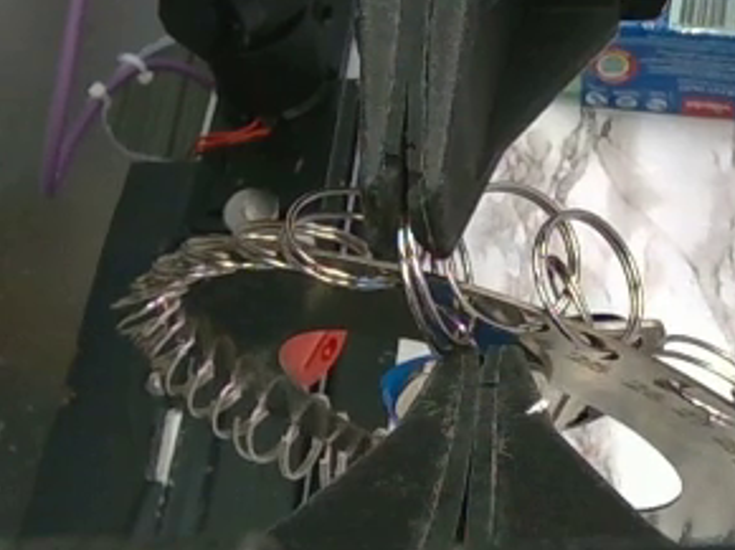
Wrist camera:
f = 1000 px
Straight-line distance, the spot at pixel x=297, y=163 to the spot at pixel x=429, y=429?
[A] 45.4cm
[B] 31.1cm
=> A
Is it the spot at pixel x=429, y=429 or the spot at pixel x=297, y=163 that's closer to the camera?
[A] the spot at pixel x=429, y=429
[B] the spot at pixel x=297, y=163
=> A
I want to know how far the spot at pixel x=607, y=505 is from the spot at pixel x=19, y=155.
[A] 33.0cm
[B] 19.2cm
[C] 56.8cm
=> C
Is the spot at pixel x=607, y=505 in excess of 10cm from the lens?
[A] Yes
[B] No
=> B
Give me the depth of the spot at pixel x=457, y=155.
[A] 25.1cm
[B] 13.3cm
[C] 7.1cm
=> B
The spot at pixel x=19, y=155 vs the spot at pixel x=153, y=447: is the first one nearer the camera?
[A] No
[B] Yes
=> A
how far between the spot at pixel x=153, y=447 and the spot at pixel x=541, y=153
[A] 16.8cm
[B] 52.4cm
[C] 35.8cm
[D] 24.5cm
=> D
